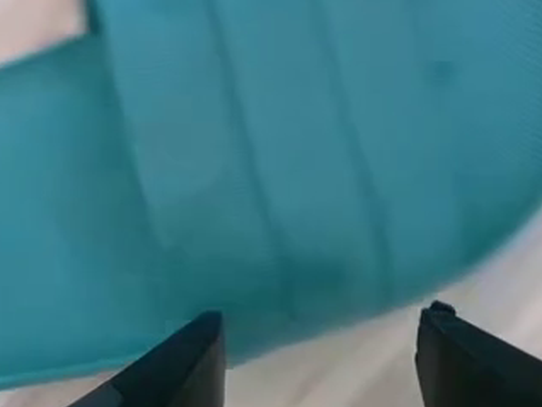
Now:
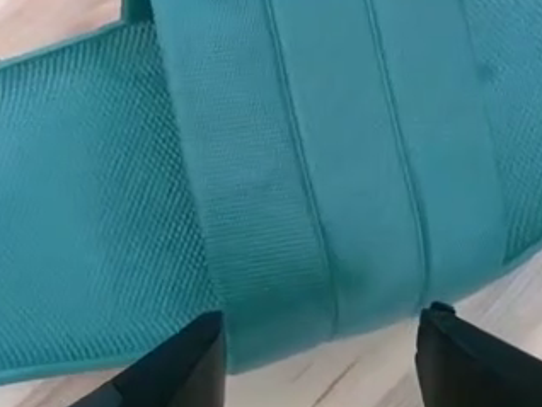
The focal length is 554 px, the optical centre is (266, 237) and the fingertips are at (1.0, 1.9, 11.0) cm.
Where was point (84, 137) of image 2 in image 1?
[49, 148]
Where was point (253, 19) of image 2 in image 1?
[201, 26]
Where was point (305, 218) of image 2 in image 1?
[258, 219]
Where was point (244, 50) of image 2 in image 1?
[193, 56]
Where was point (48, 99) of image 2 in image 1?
[13, 112]
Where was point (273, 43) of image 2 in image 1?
[222, 49]
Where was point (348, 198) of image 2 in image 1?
[302, 198]
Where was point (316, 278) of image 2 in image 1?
[272, 278]
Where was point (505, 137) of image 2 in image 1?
[462, 134]
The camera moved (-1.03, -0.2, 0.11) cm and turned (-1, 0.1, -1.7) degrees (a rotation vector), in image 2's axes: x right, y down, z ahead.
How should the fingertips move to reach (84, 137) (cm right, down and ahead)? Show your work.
In image 1: (49, 148)
Lens distortion: small
Corrected for the turn = (49, 148) rotated by (1, -0.1, 1.7) degrees = (50, 132)
Shift in x = 50 - 84 = -34 px
Pixels from centre = 50 - 266 = -216 px
Depth = (focal length × move right - pixels from centre × move ahead) / shift = (554 × (-1.03) - (-216) × 0.11) / (-34) = (-570.62 - (-23.76)) / (-34) = -546.86 / (-34) = 16.1 cm
Right of the camera = (x - centre x) × depth / focal length = (84 - 266) × 16.1 / 554 = -5.3 cm
Down from the camera = (y - centre y) × depth / focal length = (137 - 237) × 16.1 / 554 = -2.9 cm
Offset = (right, down, depth) - fingertips = (-5.3, -2.9, 16.1) - (1.0, 1.9, 11.0) = (-6.3, -4.8, 5.1) cm
If I closed now, would that point be between the fingertips? no
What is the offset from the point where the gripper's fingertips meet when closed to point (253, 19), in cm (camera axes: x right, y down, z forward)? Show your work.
In image 1: (201, 26)
Lens distortion: small
Corrected for the turn = (201, 26) rotated by (1, -0.1, 1.7) degrees = (206, 13)
Shift in x = 206 - 253 = -47 px
Pixels from centre = 206 - 266 = -60 px
Depth = (focal length × move right - pixels from centre × move ahead) / shift = (554 × (-1.03) - (-60) × 0.11) / (-47) = (-570.62 - (-6.6)) / (-47) = -564.02 / (-47) = 12.0 cm
Right of the camera = (x - centre x) × depth / focal length = (253 - 266) × 12.0 / 554 = -0.3 cm
Down from the camera = (y - centre y) × depth / focal length = (19 - 237) × 12.0 / 554 = -4.7 cm
Offset = (right, down, depth) - fingertips = (-0.3, -4.7, 12.0) - (1.0, 1.9, 11.0) = (-1.3, -6.6, 1.0) cm
If I closed now, would that point be between the fingertips? no
